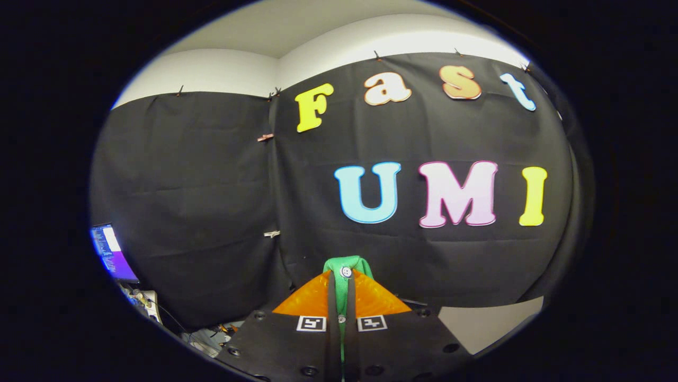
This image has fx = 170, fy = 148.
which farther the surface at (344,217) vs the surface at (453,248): the surface at (344,217)
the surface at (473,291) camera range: 0.548 m
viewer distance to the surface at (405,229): 0.726 m
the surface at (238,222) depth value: 0.862 m
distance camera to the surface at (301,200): 0.996 m
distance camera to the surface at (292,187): 1.024 m
